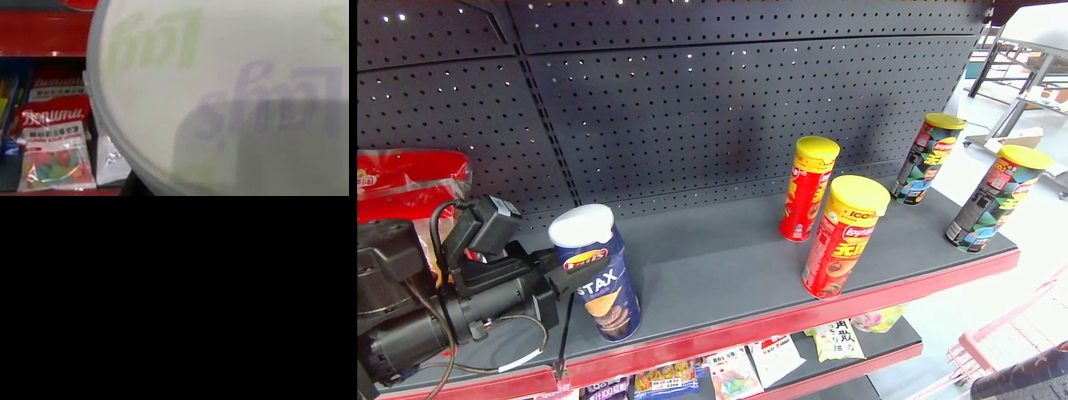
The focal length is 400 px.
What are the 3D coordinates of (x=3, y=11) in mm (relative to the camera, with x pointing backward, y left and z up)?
(-366, 146, 75)

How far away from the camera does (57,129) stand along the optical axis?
729 millimetres

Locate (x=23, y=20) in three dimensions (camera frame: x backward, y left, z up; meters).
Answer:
(-0.365, 0.128, 0.067)

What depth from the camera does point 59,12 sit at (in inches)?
14.27

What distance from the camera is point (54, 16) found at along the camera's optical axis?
0.36 m

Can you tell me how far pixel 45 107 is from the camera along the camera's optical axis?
757 millimetres

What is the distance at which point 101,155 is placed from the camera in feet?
2.37

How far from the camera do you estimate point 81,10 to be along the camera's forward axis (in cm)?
36.1

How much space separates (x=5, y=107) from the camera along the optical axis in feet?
2.53

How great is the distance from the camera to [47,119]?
0.74m

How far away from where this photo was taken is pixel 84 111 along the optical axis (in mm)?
740
